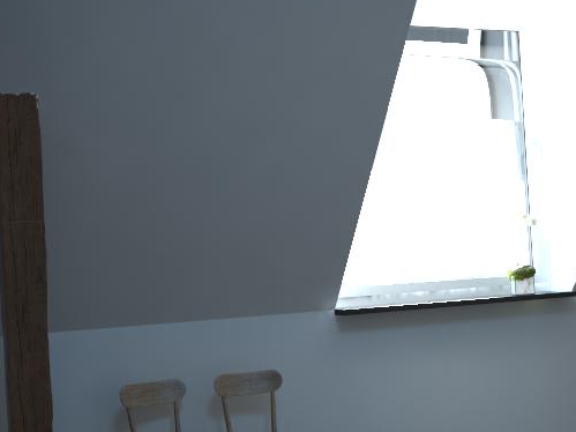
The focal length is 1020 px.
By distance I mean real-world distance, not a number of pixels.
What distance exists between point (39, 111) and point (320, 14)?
113 centimetres

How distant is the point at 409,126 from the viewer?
2190 cm

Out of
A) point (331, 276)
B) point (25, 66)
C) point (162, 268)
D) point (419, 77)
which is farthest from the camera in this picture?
point (419, 77)

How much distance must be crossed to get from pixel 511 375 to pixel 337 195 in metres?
1.57

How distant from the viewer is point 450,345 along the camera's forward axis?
17.5 ft

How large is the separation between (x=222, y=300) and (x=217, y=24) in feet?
4.68

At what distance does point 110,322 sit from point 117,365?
0.66ft

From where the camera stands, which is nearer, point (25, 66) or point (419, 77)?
point (25, 66)

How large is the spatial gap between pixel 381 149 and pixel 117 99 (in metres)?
18.0

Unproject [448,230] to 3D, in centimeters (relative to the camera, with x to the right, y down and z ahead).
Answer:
(344, 31, 2176)

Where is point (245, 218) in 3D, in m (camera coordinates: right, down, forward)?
(-0.19, 0.01, 4.60)

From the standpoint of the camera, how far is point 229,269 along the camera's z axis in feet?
15.6

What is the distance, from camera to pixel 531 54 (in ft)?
19.2

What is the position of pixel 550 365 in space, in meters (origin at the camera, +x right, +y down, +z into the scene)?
(1.45, 0.83, 5.53)

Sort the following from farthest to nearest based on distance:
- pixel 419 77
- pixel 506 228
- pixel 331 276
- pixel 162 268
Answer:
1. pixel 506 228
2. pixel 419 77
3. pixel 331 276
4. pixel 162 268

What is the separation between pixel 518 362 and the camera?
5461 mm

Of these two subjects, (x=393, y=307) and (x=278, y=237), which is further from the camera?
(x=393, y=307)

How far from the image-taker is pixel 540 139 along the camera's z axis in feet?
18.9

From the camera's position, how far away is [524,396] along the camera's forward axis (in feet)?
17.9

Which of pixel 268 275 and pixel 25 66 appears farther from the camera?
pixel 268 275

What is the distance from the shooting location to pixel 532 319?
5.51 meters

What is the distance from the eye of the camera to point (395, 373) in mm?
5210

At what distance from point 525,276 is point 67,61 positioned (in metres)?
2.76
